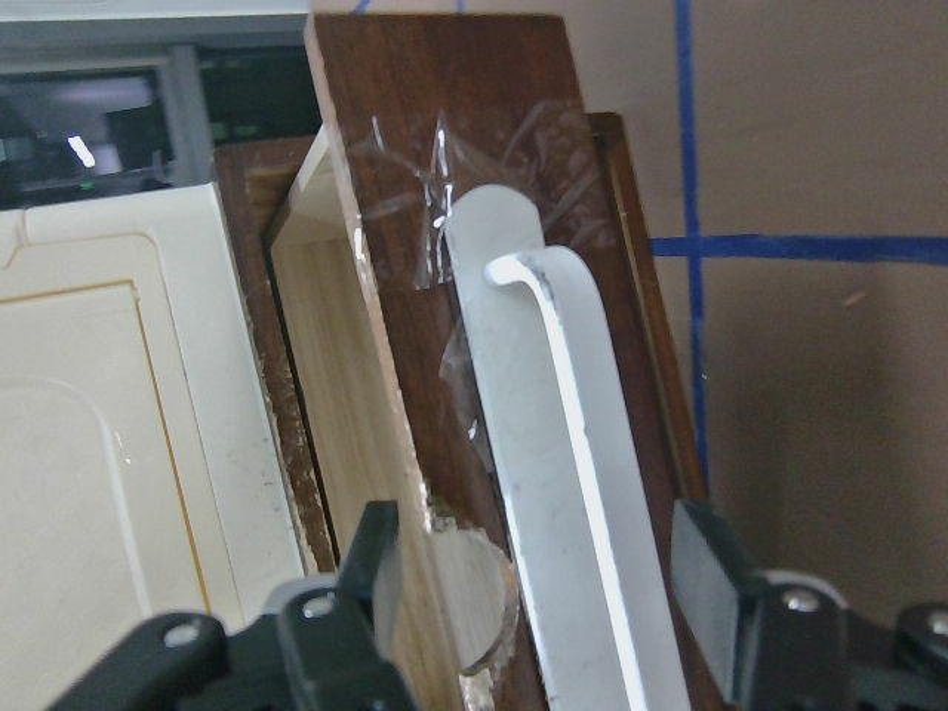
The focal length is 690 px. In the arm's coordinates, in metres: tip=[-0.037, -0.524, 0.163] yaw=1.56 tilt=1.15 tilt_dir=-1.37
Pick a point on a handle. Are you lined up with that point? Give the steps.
Handle: pixel (572, 489)
Spot straight below the gripper: (536, 521)
Offset right in the picture: about 0.005 m
Offset up in the picture: about 0.010 m
Picture right, in the arm's axes = (cos(yaw), sin(yaw)) = (cos(1.56), sin(1.56)) = (0.011, 1.000)
Picture up, in the arm's axes = (-sin(yaw), cos(yaw)) = (-1.000, 0.011)
Move = offset right * picture right + offset up * picture up = 0.005 * (0.011, 1.000) + 0.010 * (-1.000, 0.011) = (-0.010, 0.005) m
New position = tip + move = (-0.037, -0.524) + (-0.010, 0.005) = (-0.047, -0.519) m
Length of the move = sqrt((-0.010)^2 + 0.005^2) = 0.011 m
Lined up (within 0.02 m)? 0.011 < 0.02, so yes
